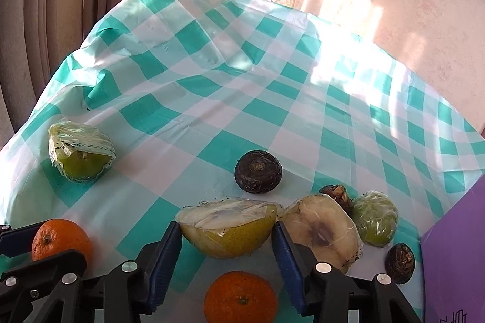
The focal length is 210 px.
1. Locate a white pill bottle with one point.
There isn't a white pill bottle in this view.
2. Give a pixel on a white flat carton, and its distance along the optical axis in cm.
The camera can't see the white flat carton from here.
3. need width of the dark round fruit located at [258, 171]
It's about 4.0 cm across.
